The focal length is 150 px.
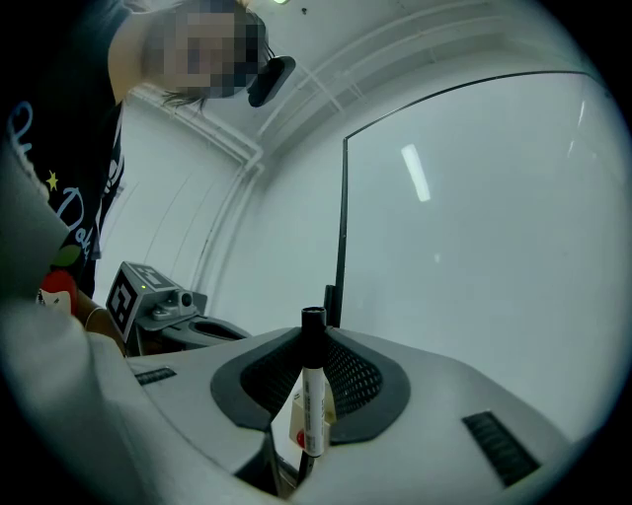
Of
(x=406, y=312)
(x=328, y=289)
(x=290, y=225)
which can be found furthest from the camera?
(x=290, y=225)

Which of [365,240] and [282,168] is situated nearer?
[365,240]

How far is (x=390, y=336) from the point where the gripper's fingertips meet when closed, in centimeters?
16.8

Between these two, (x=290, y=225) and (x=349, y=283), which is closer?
(x=349, y=283)

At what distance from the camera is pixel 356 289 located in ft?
0.88

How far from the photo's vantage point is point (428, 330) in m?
0.16

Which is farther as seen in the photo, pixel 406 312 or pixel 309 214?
pixel 309 214

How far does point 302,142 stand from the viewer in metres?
1.76

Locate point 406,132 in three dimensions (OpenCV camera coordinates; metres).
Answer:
(0.231, -0.311, 0.289)

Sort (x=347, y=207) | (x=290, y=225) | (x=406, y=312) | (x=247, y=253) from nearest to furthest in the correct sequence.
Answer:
(x=406, y=312) → (x=347, y=207) → (x=290, y=225) → (x=247, y=253)

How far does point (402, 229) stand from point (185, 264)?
1665 millimetres

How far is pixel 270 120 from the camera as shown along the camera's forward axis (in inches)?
52.69

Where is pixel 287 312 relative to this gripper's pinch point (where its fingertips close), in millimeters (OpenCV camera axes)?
(-165, 298, 720)

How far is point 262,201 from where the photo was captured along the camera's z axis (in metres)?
1.86

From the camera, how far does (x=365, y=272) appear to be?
266 mm

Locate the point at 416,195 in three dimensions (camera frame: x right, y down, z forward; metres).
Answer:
(0.185, -0.106, 0.238)

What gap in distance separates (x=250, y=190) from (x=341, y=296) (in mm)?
1898

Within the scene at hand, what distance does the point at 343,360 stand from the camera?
0.07 metres

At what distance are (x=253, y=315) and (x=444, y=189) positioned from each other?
4.170 feet

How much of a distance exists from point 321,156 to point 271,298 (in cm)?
127.6

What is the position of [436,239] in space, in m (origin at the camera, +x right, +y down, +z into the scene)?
(0.187, -0.020, 0.195)

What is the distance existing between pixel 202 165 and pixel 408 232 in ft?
6.89

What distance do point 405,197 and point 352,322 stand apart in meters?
0.26

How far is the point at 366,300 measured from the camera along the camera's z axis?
24.7cm

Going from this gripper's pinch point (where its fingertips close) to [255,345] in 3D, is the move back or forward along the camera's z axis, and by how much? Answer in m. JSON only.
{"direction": "back", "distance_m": 0.035}

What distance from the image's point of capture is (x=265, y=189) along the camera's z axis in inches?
76.45

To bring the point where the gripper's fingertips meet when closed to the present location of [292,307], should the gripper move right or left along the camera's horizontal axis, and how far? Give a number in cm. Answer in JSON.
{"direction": "left", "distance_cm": 13.3}
